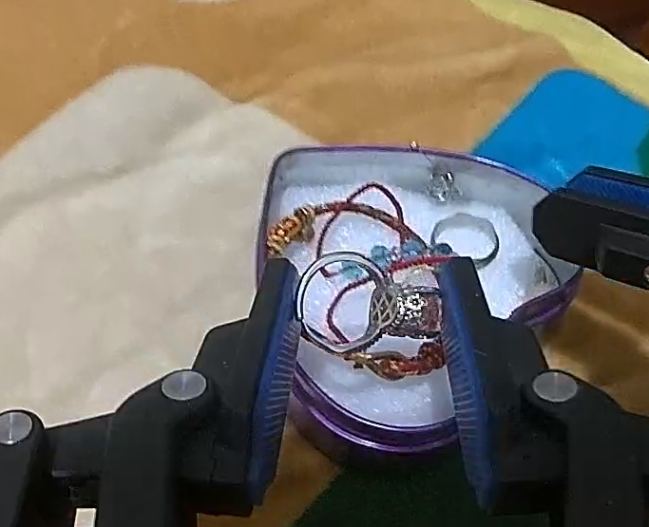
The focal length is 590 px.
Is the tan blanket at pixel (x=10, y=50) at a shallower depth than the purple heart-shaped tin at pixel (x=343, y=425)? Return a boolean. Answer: false
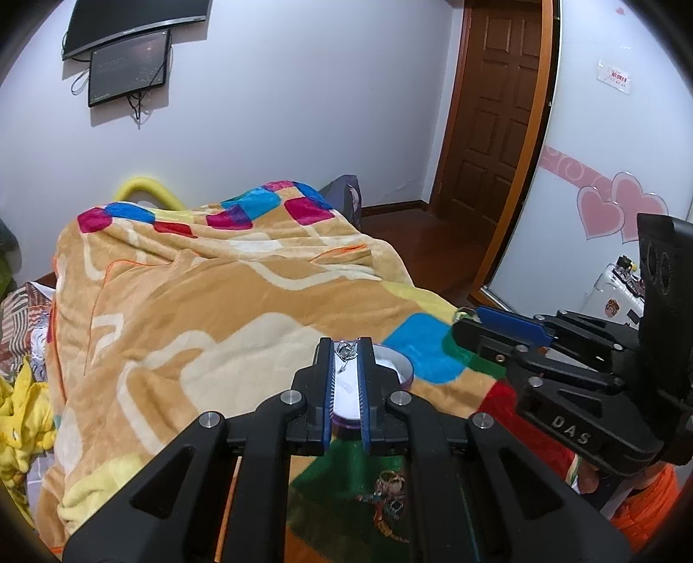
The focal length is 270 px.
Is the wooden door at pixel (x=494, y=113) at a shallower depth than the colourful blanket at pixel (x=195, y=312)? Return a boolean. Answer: false
